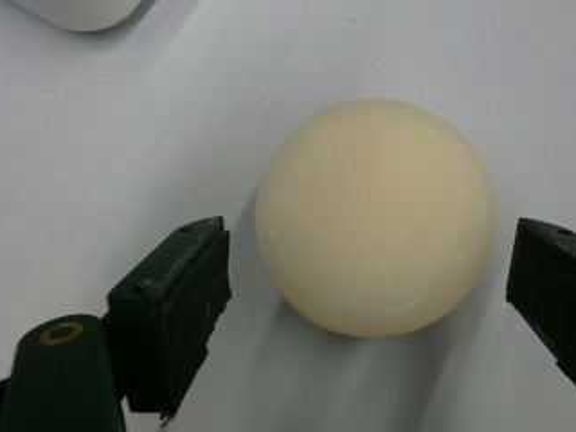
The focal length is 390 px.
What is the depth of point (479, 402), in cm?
12.4
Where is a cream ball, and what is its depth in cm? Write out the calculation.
Position in the image: (375, 206)
Endpoints: (256, 217), (495, 217)
Span in pixels = 495 - 256 = 239 px
Physical span ~ 6.2 cm
Distance = focal length * physical span / span in pixels = 390 * 6.2 / 239 = 10.1 cm
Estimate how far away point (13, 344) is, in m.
0.135
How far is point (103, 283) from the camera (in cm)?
13.8
